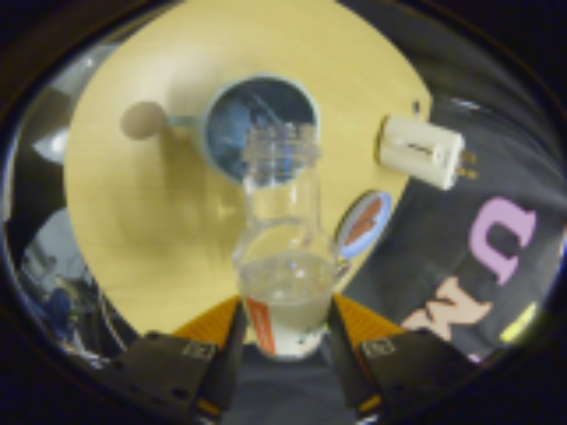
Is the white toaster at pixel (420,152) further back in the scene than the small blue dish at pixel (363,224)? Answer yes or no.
No.
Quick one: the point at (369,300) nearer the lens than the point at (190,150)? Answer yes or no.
No.
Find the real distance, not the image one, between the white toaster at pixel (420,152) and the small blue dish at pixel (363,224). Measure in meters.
Roughly 0.238 meters.
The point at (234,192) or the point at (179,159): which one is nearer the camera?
The point at (179,159) is closest.
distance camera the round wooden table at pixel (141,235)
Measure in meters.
That's 0.198 meters.
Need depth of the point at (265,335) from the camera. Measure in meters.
I'd say 0.105 meters.
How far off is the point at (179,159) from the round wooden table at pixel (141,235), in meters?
I'd say 0.121 meters.
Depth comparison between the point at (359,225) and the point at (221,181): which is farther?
The point at (359,225), I'd say.
